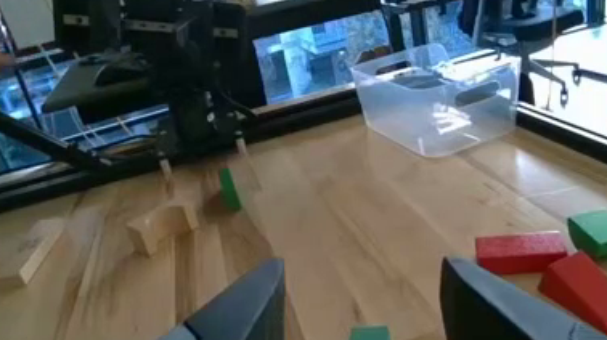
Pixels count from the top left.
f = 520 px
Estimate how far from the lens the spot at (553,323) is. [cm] About 7 cm
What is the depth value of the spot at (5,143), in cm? About 349 cm
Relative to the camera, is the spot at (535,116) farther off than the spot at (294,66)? Nope
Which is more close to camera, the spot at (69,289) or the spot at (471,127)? The spot at (69,289)
